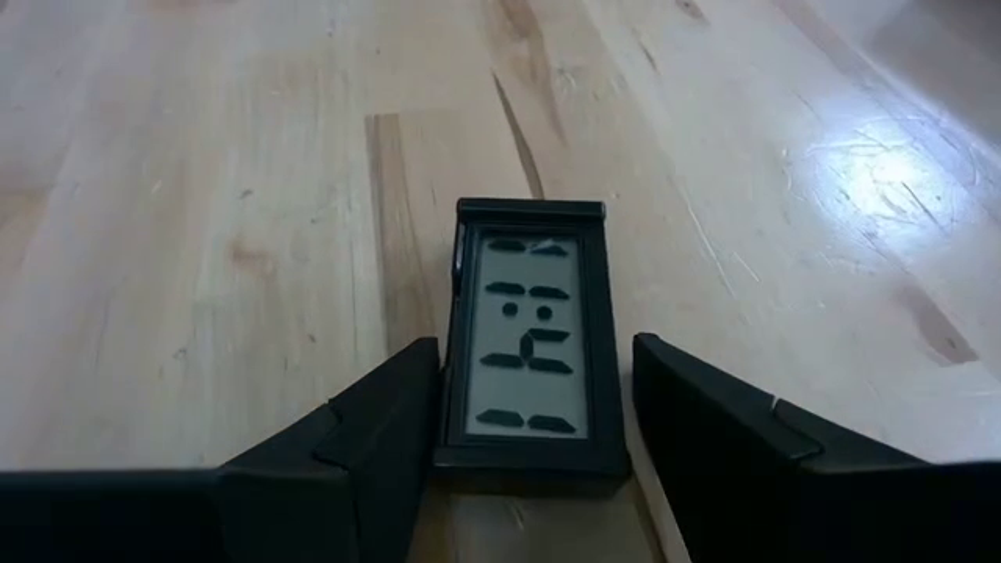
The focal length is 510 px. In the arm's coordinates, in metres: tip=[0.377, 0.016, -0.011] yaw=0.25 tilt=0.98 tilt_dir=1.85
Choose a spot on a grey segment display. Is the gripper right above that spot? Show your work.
Grey segment display: pixel (530, 335)
Going straight down, the gripper lands at: (547, 366)
Offset right in the image ≈ -0.003 m
Offset up in the image ≈ 0.004 m
Image right, in the arm's axes = (cos(yaw), sin(yaw)) = (cos(0.25), sin(0.25)) = (0.969, 0.247)
Image up, in the arm's axes = (-sin(yaw), cos(yaw)) = (-0.247, 0.969)
Move = offset right · image right + offset up · image up = -0.003 · (0.969, 0.247) + 0.004 · (-0.247, 0.969) = (-0.004, 0.003) m
New position = tip + move = (0.377, 0.016) + (-0.004, 0.003) = (0.373, 0.019) m
Length of the move = √((-0.004)² + 0.003²) = 0.005 m
Lined up (within 0.02 m)? 0.005 < 0.02, so yes
